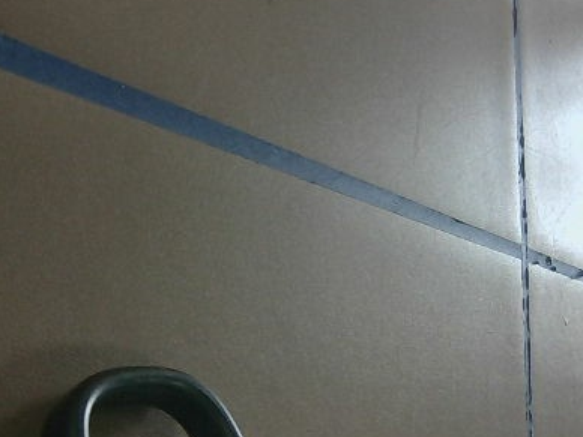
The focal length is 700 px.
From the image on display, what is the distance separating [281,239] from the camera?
0.28 m

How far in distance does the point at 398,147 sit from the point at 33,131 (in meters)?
0.20

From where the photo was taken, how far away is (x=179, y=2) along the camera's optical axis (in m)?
0.25

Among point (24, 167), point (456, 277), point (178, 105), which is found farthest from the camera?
point (456, 277)

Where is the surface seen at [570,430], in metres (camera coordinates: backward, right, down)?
(-0.505, 0.205, 0.156)

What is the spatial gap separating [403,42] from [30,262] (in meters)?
0.25

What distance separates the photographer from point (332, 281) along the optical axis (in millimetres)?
302

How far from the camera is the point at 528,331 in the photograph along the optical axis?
463 mm

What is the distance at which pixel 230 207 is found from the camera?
0.849 ft

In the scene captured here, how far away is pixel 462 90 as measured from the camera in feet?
1.39

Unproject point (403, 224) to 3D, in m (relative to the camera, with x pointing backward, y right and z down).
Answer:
(-0.353, 0.057, 0.003)

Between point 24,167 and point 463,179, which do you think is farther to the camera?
point 463,179

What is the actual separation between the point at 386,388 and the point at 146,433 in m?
0.14

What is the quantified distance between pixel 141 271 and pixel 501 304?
277mm

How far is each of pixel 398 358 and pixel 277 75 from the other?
14.7cm

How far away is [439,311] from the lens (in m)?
0.37

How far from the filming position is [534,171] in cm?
50.2

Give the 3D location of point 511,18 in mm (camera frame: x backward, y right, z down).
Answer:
(-499, 158, -143)

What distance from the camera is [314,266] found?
0.29 m

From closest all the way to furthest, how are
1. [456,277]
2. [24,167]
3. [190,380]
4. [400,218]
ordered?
[24,167] < [190,380] < [400,218] < [456,277]

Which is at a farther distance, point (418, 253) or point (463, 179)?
point (463, 179)

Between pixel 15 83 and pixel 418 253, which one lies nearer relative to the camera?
pixel 15 83

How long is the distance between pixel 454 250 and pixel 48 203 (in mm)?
251
